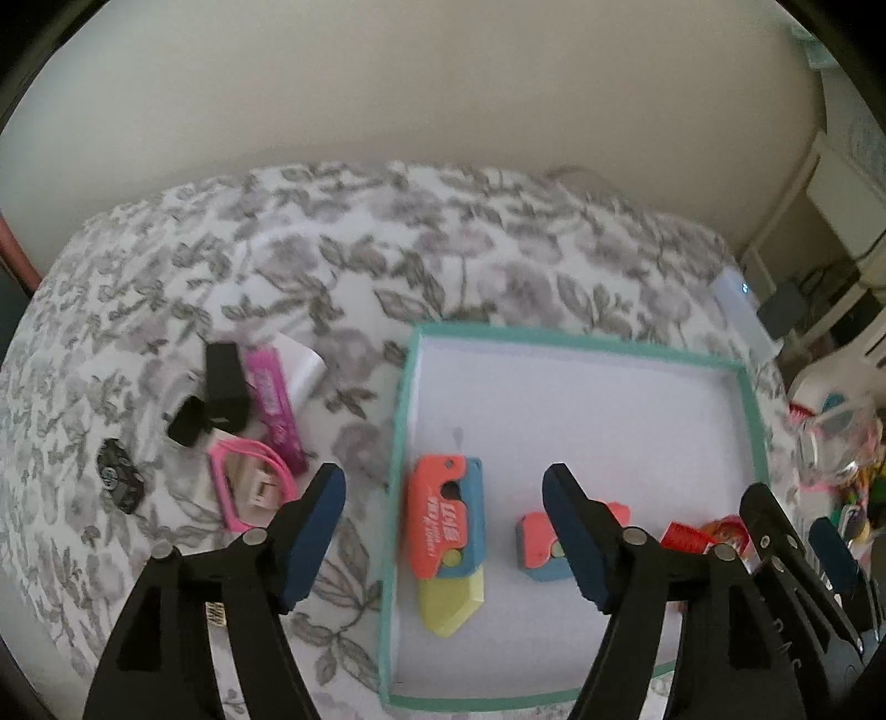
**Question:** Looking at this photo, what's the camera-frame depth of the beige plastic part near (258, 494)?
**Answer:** 17.8 centimeters

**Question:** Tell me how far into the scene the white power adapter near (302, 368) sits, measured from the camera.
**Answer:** 21.0 centimeters

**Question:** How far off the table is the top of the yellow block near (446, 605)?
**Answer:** 2.0 centimeters

